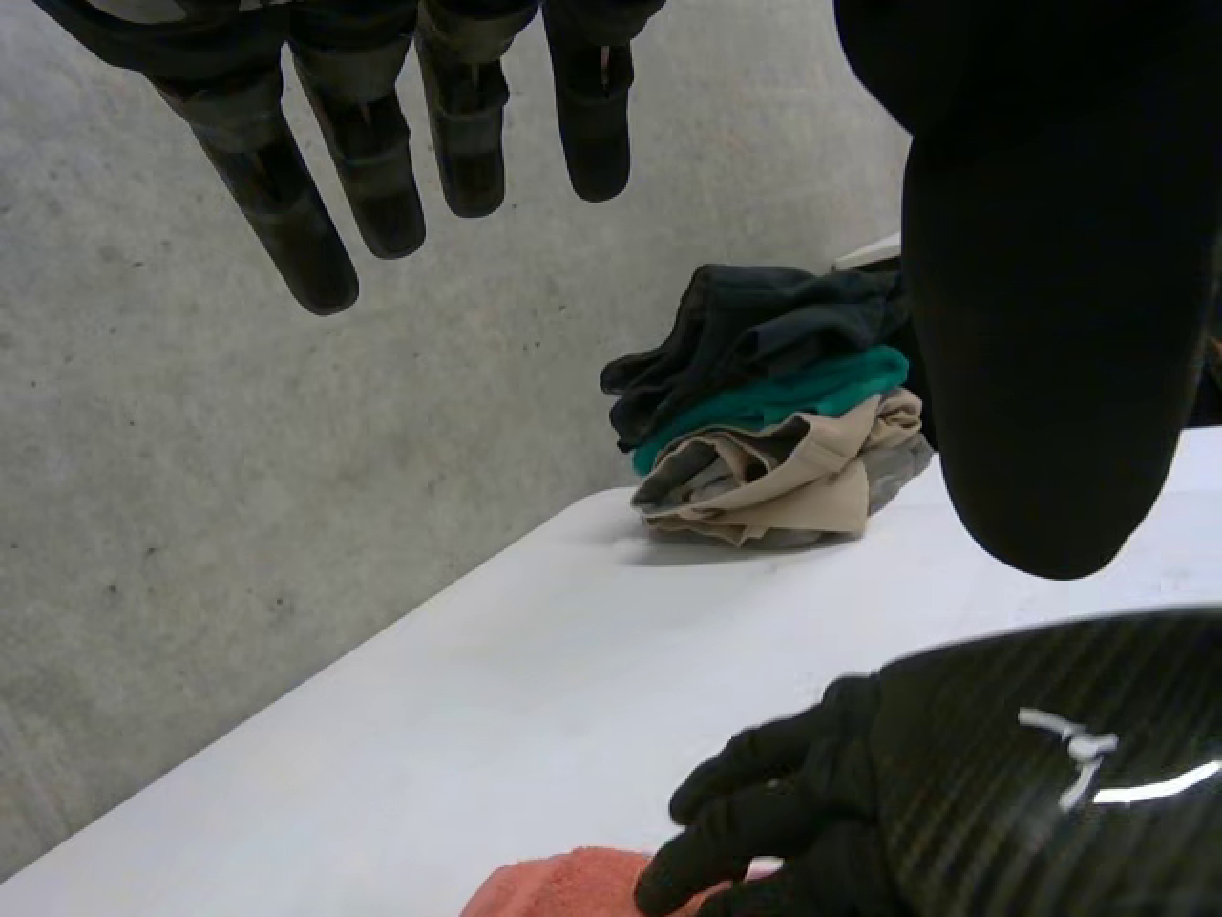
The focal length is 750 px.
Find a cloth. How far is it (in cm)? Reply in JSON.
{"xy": [749, 323], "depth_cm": 57.7}
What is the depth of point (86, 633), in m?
0.570
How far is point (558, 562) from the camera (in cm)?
77.5
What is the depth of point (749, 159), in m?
1.449
